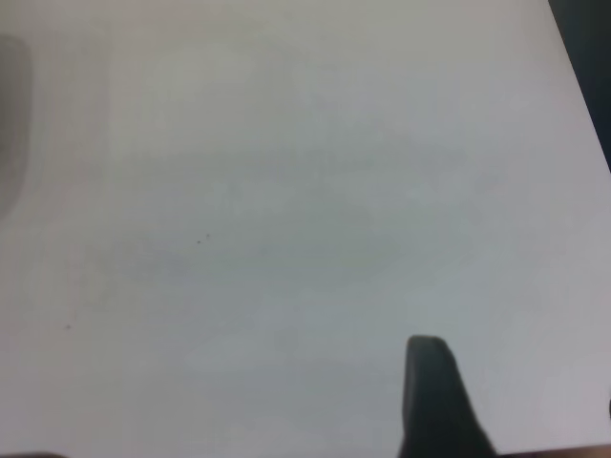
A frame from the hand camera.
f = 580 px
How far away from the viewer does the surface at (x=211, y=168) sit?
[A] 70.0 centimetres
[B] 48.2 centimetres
[B]
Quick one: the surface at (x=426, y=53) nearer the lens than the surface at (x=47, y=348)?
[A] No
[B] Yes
[A]
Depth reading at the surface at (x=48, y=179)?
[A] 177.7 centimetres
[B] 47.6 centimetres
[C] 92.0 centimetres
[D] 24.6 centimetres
[B]
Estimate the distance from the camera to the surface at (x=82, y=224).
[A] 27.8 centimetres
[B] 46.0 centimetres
[B]
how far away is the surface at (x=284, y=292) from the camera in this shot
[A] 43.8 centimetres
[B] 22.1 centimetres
[A]
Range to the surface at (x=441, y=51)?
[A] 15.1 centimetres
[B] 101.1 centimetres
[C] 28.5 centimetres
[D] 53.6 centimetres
[D]
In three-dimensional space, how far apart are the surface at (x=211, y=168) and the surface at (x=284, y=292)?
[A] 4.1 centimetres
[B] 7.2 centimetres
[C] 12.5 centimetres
[C]
